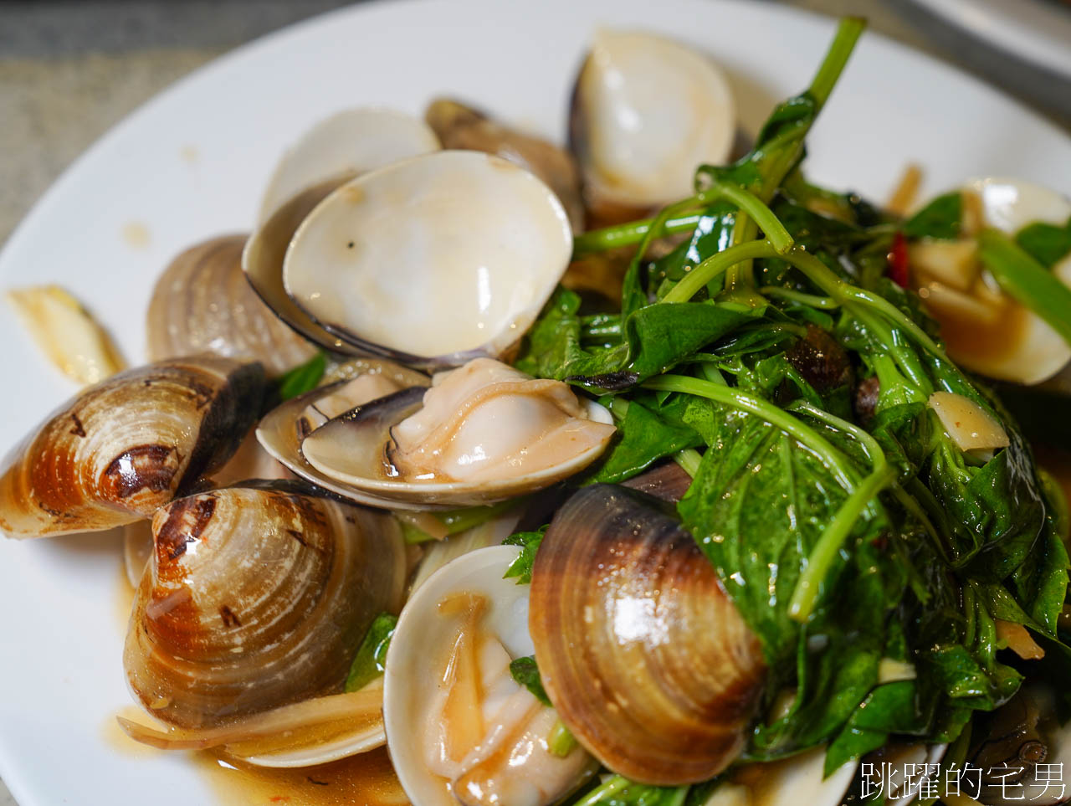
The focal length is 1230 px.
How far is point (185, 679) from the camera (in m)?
0.17
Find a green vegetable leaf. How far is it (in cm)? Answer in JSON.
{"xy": [632, 352], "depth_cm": 17.7}
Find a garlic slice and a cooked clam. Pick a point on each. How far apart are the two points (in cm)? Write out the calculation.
Garlic slice: pixel (67, 332), depth ≈ 21.8 cm
Cooked clam: pixel (463, 438), depth ≈ 18.2 cm
Gap in the image plane ≈ 7.5 cm
Depth gap = 21.8 - 18.2 = 3.6 cm
Straight-line distance = √(gap in the image plane² + depth gap²) = √(7.5² + 3.6²) = 8.3 cm
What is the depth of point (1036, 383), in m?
0.22
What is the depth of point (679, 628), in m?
0.15
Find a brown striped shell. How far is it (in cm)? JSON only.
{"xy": [642, 641], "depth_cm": 15.6}
